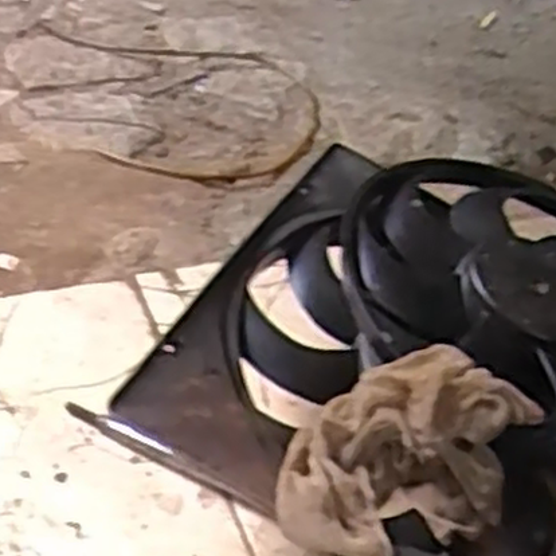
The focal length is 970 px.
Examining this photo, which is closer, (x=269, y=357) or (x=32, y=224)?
(x=269, y=357)

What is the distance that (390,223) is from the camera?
0.884m

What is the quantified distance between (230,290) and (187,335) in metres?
0.054

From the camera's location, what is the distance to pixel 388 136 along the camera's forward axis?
46.92 inches

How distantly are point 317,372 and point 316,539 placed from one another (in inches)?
7.05

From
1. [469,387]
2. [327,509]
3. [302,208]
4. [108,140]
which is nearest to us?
[327,509]

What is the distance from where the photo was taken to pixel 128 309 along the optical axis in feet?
3.178

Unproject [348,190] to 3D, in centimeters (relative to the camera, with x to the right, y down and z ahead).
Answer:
(6.8, -8.4, 93.2)

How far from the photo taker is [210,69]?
1.300m

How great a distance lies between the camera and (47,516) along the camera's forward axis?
77.4 cm

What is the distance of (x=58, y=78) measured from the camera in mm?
1256

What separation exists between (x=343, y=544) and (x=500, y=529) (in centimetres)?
18.4

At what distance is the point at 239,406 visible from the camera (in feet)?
2.413

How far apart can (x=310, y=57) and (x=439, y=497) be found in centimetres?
75.7

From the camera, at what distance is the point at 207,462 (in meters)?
0.684

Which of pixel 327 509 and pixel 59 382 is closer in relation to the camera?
pixel 327 509

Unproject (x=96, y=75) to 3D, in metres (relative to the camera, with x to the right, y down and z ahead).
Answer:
(-0.235, -0.261, 1.261)

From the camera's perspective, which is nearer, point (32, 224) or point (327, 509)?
point (327, 509)

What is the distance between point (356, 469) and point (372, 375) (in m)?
0.072

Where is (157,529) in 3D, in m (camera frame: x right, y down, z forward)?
(-0.096, 0.201, 0.777)

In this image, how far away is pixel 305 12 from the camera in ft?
4.724

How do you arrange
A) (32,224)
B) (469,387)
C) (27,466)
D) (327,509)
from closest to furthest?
(327,509)
(469,387)
(27,466)
(32,224)

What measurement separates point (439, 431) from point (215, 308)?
201 millimetres
